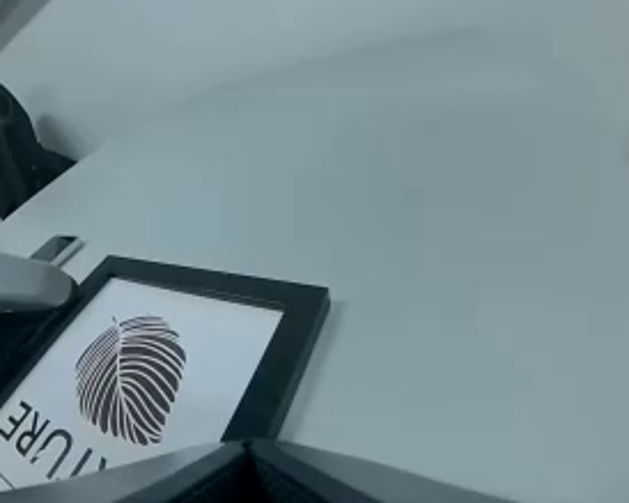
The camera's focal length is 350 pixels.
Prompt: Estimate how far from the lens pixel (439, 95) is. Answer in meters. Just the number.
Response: 0.401

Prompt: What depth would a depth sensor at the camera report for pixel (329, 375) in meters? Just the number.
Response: 0.151

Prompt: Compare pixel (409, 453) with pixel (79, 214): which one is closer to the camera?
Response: pixel (409, 453)

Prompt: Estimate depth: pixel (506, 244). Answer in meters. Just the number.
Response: 0.184

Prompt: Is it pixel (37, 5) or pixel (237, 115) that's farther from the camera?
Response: pixel (37, 5)

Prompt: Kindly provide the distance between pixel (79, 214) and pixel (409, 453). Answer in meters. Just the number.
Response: 0.502

